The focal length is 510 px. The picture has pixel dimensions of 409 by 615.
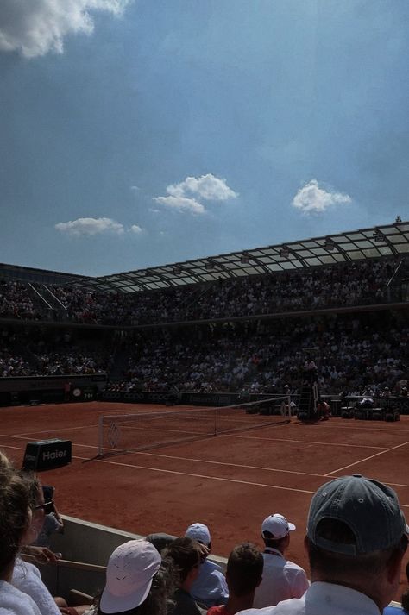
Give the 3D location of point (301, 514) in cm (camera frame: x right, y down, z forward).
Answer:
(186, 396, 972)

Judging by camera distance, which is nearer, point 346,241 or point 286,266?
point 346,241

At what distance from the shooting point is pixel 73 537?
6824mm

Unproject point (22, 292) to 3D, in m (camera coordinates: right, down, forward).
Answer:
(-16.94, -1.37, 47.41)

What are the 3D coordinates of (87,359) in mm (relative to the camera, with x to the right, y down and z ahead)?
(-10906, 4829, 47406)

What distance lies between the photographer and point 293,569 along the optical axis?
13.9 ft

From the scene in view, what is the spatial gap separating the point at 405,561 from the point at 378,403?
21.8 metres

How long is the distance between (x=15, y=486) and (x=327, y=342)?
37511 mm

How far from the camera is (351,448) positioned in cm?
1695

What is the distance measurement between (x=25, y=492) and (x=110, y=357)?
49.3 m

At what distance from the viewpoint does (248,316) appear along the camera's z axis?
4166 centimetres

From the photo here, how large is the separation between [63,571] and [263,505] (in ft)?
19.3

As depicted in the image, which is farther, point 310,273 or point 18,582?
point 310,273

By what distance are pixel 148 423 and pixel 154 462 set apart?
955 centimetres

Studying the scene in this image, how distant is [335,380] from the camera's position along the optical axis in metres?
33.2

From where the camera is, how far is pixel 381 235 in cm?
3203

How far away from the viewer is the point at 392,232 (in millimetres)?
31719

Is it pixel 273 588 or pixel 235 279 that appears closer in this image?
pixel 273 588

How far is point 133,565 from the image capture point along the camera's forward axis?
8.18ft

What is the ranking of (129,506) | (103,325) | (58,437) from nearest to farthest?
(129,506), (58,437), (103,325)

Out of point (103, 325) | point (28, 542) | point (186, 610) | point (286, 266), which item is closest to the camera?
point (28, 542)

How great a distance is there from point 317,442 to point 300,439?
0.95 metres

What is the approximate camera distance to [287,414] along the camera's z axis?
27469mm
